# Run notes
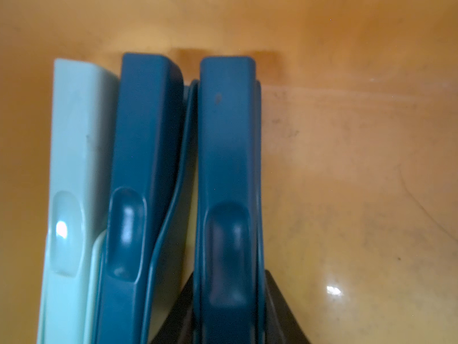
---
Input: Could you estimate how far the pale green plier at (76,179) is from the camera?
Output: About 3.2 inches.
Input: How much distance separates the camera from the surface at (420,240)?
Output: About 3.4 inches.
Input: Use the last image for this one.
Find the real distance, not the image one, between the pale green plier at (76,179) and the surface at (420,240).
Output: About 6.1 inches.
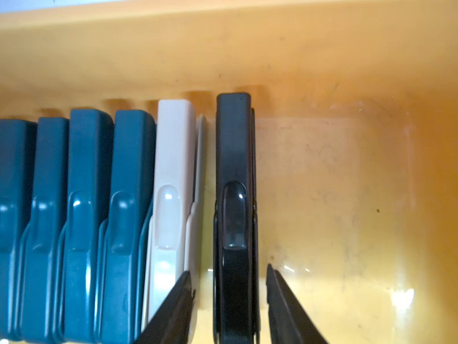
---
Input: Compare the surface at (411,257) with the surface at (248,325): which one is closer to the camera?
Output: The surface at (248,325).
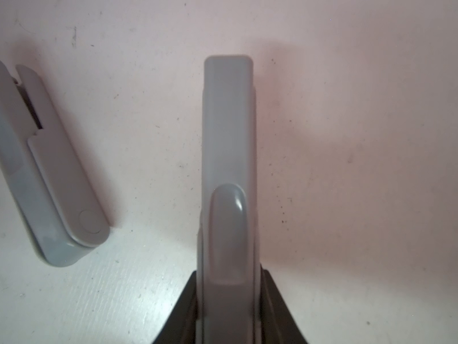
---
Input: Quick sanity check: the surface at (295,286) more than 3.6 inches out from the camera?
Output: Yes.
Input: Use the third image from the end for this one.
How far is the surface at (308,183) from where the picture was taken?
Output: About 3.8 inches.
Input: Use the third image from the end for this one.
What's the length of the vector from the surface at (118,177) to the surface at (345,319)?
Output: About 4.9 inches.
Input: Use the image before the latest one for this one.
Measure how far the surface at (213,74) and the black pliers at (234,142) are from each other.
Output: About 1.7 inches.
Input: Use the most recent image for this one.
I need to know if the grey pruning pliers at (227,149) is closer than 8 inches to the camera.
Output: Yes.
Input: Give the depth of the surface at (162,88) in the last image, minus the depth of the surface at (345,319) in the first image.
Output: 1.8 inches.
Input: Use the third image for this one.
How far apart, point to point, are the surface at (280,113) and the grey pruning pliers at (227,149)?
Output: About 2.6 inches.
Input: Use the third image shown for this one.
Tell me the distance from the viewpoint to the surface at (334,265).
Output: About 4.8 inches.
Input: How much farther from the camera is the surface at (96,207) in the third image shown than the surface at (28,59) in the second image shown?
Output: 1.1 inches.
